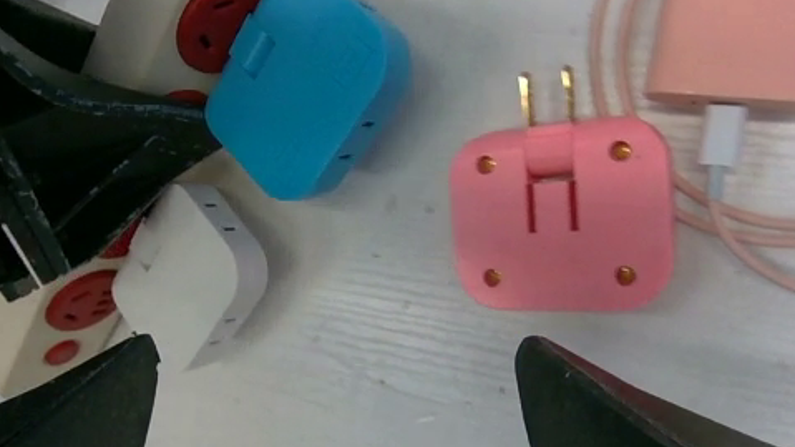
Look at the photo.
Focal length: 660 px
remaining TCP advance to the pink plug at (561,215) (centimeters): 5.7
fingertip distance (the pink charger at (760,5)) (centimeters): 13.4
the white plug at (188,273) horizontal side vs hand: left
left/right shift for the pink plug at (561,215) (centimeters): 6.7 right
